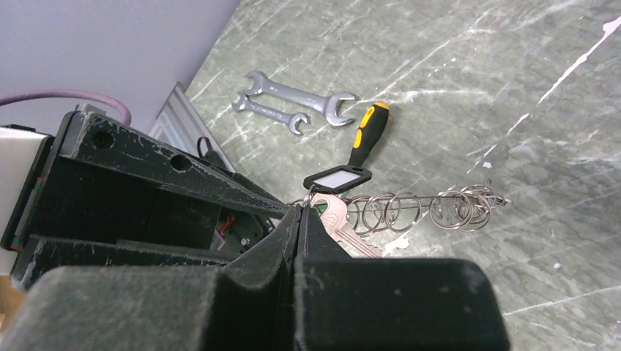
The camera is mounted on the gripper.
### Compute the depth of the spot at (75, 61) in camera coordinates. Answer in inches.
20.3 in

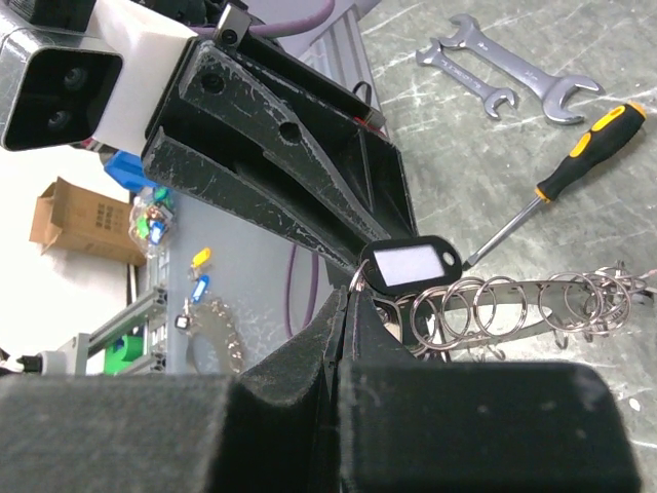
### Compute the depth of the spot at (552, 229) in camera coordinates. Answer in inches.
14.8 in

